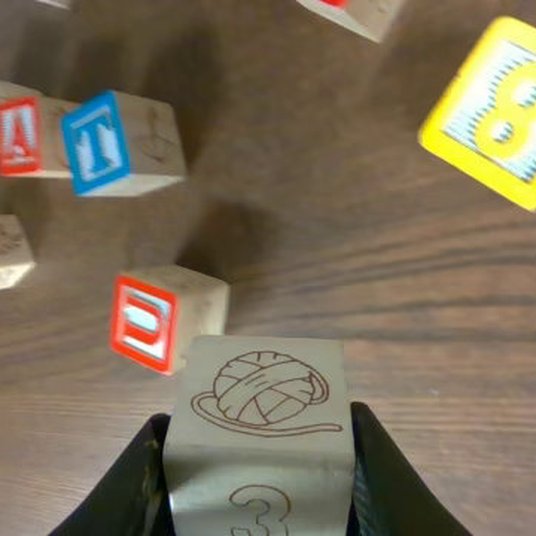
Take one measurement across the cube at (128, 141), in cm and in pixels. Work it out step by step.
Real size ≈ 4.2 cm
Edge pixels: (67, 154), (178, 131)
Size in pixels = sqrt((178 - 67)^2 + (154 - 131)^2) = 113 px
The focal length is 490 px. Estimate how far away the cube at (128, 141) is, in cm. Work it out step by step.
Distance from the camera = focal length * real size / size in pixels = 490 * 4.2 / 113 = 18.2 cm
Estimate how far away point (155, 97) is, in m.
0.20
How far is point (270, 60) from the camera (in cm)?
16.5
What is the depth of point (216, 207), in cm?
18.5
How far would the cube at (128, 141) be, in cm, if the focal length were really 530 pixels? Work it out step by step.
Distance from the camera = focal length * real size / size in pixels = 530 * 4.2 / 113 = 19.7 cm
